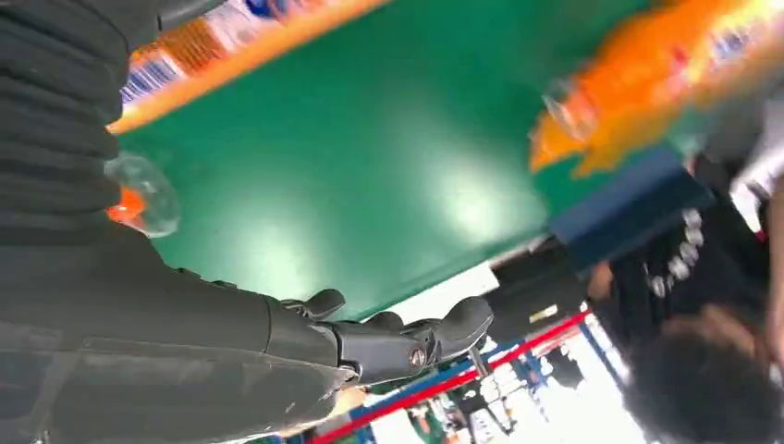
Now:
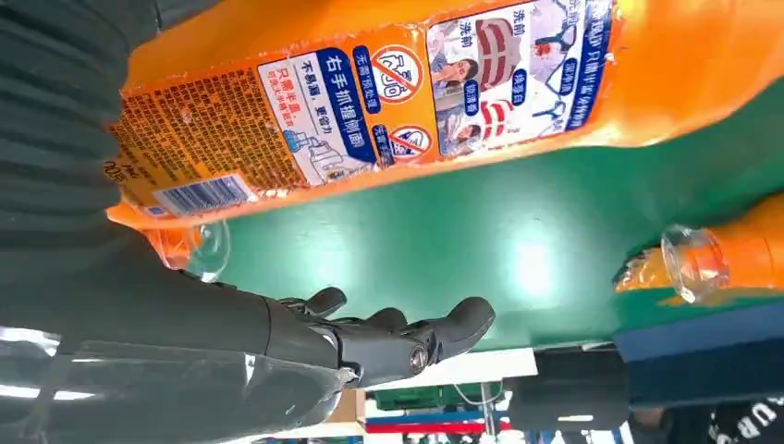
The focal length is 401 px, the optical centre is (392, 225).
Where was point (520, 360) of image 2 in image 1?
[481, 277]
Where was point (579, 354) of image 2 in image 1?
[529, 259]
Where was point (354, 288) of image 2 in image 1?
[306, 239]
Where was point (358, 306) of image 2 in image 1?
[317, 263]
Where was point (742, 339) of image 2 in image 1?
[642, 186]
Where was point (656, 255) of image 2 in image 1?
[548, 119]
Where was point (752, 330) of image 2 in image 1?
[647, 177]
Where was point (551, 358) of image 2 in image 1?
[506, 268]
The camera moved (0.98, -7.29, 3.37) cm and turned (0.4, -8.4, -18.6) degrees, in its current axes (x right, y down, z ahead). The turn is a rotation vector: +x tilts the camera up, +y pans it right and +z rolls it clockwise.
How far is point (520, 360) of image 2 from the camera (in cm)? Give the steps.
Same point in image 1: (481, 277)
Lens distortion: small
Without the rotation = (481, 277) rotated by (-0.4, 8.4, 18.6) degrees = (521, 319)
Disparity in y = 319 - 360 = -41 px
Pixels from centre = 319 - 225 = 94 px
Depth = (focal length * move down - pixels from centre * move ahead) / disparity = (401 * (-7.29) - 94 * 3.37) / (-41) = (-2923.29 - 316.78) / (-41) = -3240.07 / (-41) = 79.0 cm
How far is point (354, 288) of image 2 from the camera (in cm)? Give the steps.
Same point in image 1: (306, 239)
Lens distortion: small
Without the rotation = (306, 239) rotated by (-0.4, 8.4, 18.6) degrees = (365, 223)
Disparity in y = 223 - 288 = -65 px
Pixels from centre = 223 - 225 = -2 px
Depth = (focal length * move down - pixels from centre * move ahead) / disparity = (401 * (-7.29) - (-2) * 3.37) / (-65) = (-2923.29 - (-6.74)) / (-65) = -2916.55 / (-65) = 44.9 cm
